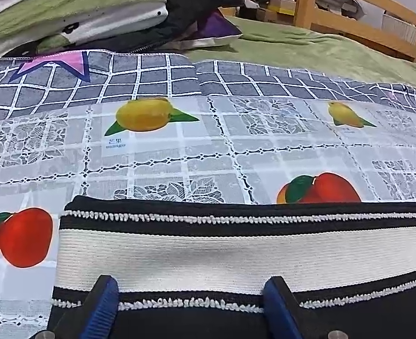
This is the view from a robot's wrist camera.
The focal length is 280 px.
The camera is separated from the cream waistband near <241, 254> by five inches.
The fruit-print cloth near <150, 148> and point <75, 331> differ in depth, and the closer of them is point <75, 331>.
Seen from the camera, point <136, 122> lies at a depth of ten inches.
